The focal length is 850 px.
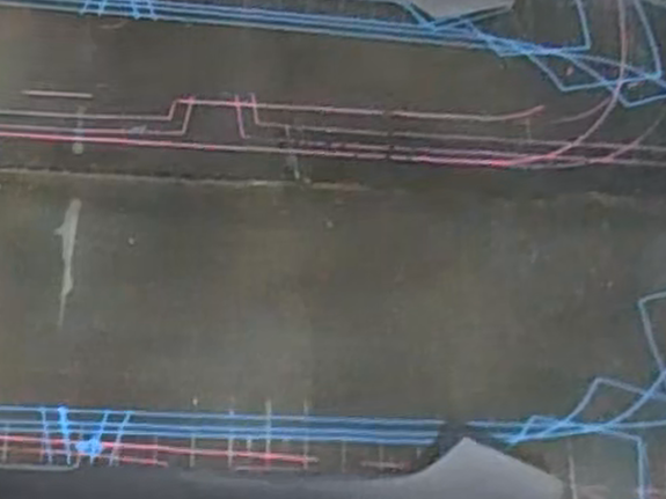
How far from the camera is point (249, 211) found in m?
0.500

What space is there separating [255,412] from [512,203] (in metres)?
0.197

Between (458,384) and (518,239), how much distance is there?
0.096m

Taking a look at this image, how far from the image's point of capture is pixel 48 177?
18.86 inches

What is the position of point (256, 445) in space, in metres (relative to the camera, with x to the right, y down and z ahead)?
(-0.042, 0.105, 0.450)

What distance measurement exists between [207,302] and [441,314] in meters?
0.130

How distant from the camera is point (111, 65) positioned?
513 millimetres

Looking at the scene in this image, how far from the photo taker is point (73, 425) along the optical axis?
16.98 inches

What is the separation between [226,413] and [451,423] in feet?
0.391

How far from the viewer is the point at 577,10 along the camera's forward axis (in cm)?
58.1

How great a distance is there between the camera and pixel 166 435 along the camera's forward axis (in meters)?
0.440

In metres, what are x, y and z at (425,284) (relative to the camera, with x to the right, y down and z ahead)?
(0.048, 0.021, 0.501)

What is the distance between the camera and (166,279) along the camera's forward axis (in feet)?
1.549

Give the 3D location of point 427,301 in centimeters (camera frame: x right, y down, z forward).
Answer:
(4.9, 3.0, 49.6)

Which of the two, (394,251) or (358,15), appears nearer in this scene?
(394,251)

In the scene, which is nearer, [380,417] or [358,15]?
[380,417]

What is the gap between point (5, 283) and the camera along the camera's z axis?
1.489 ft

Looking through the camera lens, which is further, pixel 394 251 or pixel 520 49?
pixel 520 49

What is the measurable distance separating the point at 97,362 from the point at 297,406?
0.111m

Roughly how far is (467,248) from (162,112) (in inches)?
7.65

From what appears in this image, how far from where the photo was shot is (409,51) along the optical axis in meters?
0.555
